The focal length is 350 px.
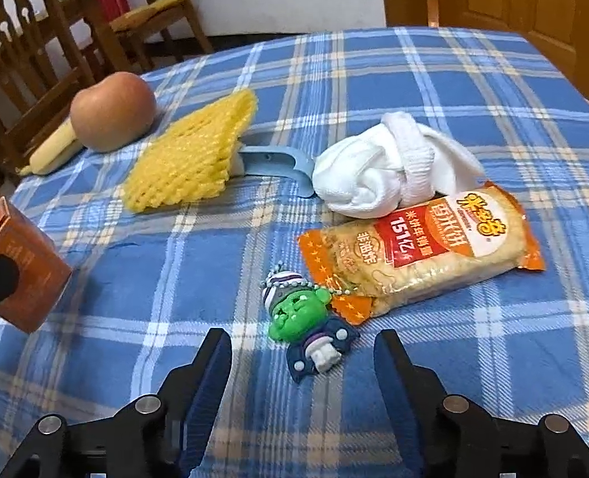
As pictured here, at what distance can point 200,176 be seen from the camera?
17.3 cm

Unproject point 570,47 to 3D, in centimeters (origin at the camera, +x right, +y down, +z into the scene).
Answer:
(106.9, -76.6, 89.7)

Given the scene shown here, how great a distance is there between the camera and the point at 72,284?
189mm

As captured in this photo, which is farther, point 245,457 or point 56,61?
point 56,61

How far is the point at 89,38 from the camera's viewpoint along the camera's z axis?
1603 mm

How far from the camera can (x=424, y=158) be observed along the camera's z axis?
13.5 centimetres

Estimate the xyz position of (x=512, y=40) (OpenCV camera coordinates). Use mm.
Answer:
(229, -214, 275)

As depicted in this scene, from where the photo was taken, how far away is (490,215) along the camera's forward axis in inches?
5.15

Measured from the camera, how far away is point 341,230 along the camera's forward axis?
14.9 cm

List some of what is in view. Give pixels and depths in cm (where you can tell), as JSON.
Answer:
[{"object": "white sock ball", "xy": [388, 168], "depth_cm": 13.4}, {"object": "orange snack packet", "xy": [422, 250], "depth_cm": 13.0}, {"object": "yellow foam net", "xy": [192, 159]}, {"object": "blue scoop", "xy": [274, 159], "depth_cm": 20.0}]

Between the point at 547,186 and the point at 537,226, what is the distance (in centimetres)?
3.3

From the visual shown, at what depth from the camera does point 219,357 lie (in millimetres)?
103

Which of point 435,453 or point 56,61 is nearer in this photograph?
point 435,453

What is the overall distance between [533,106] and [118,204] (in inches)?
12.15

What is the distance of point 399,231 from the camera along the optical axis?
13.7cm

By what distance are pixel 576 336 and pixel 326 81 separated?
0.805 feet

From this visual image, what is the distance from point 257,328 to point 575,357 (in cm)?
13.9

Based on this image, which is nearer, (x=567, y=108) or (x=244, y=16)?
(x=567, y=108)
